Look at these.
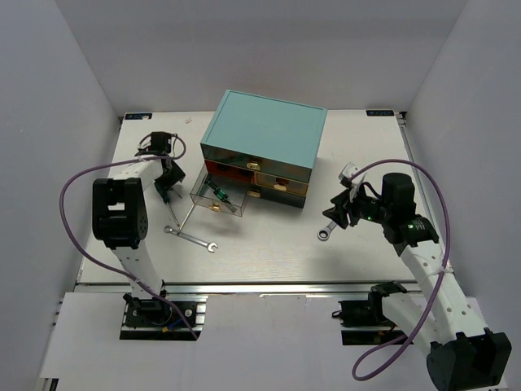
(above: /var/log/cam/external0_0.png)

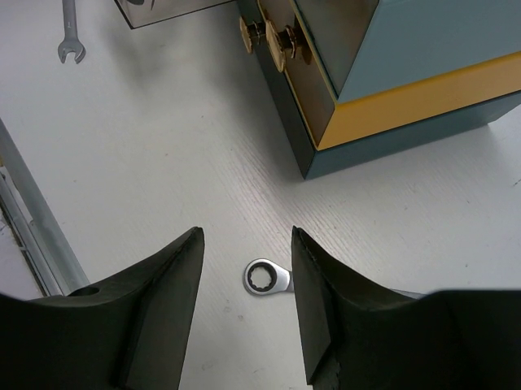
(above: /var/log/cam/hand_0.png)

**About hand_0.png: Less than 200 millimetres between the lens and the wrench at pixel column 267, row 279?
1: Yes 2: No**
2

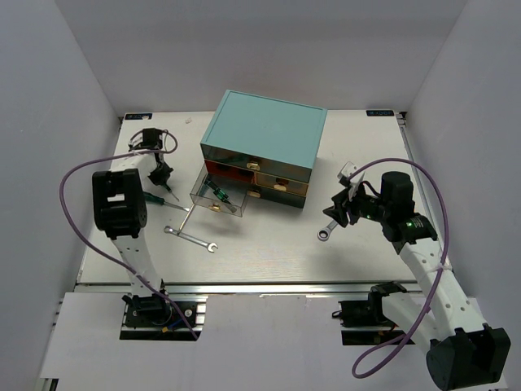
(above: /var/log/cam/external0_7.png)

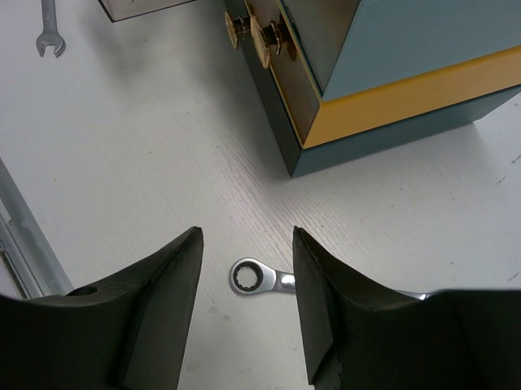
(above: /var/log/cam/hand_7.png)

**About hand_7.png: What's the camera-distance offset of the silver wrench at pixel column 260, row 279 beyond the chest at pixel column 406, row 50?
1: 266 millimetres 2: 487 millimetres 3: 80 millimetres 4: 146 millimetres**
4

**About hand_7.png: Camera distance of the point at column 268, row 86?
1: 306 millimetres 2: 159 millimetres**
1

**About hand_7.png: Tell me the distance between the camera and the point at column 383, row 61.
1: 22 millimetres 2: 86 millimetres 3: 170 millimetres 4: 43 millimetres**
3

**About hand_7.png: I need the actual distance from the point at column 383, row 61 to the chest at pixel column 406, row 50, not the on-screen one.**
13 millimetres.

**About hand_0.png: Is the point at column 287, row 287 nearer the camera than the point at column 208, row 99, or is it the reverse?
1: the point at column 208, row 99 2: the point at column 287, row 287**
2

